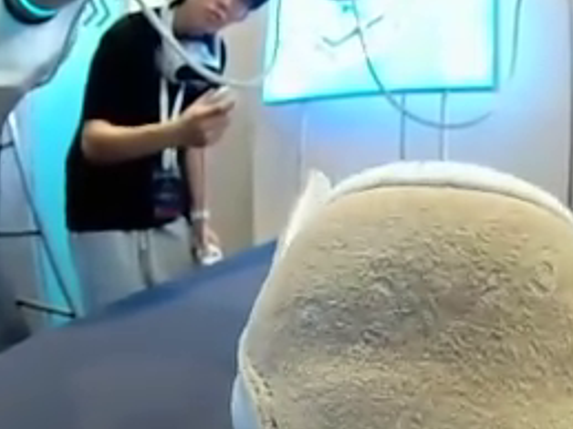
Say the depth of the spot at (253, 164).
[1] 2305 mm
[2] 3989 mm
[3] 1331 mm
1
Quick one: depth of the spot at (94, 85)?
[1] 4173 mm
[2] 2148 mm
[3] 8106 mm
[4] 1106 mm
4
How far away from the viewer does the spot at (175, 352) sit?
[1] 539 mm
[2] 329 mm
2
